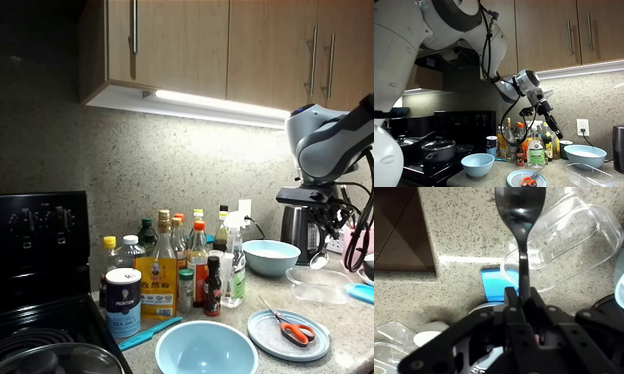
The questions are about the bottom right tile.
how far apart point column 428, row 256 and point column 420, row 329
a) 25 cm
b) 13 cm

a) 25 cm

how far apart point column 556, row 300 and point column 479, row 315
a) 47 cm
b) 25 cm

a) 47 cm

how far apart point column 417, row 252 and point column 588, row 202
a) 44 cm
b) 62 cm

a) 44 cm

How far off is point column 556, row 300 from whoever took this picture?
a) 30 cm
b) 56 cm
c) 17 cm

b) 56 cm

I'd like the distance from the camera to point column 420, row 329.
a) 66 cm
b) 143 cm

a) 66 cm

